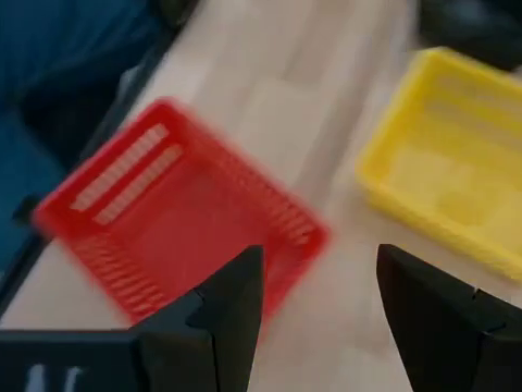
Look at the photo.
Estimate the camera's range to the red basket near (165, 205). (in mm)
Roughly 268 mm.
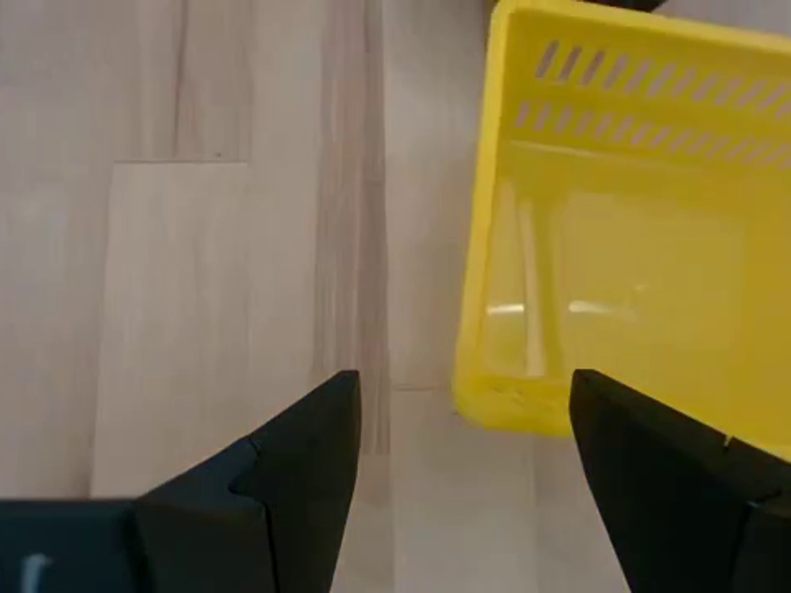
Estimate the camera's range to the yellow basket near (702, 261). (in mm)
Roughly 193 mm.
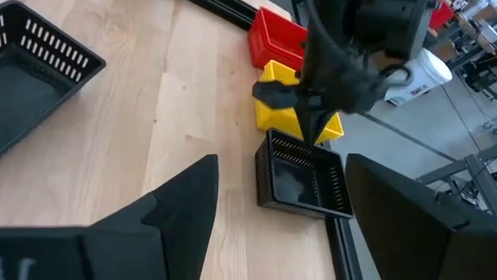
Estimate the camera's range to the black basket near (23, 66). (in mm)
Roughly 330 mm.
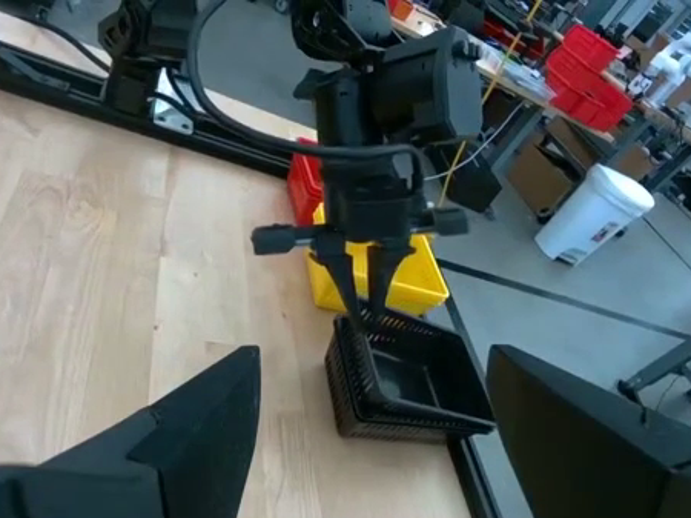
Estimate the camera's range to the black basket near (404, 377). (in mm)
Roughly 533 mm.
